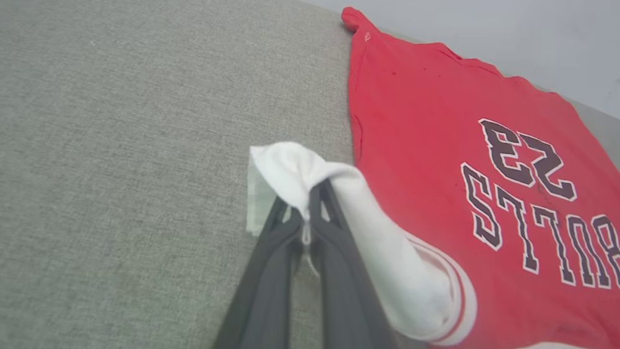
What distance separates the spot at (355, 263) from the spot at (13, 37)?
A: 298 millimeters B: 165 millimeters C: 539 millimeters
Answer: A
Let me know the depth of the spot at (355, 263).
A: 122 millimeters B: 70 millimeters
Answer: B
Judging from the image, how far is the spot at (450, 39) from the spot at (556, 205)?
A: 149 millimeters B: 490 millimeters C: 270 millimeters
Answer: B
the camera and the spot at (232, 140) less than 500 millimeters apart?
A: No B: Yes
Answer: B
I'd like the distance from the camera to the spot at (450, 39).
A: 617 millimeters B: 1351 millimeters C: 2961 millimeters D: 6490 millimeters
Answer: A
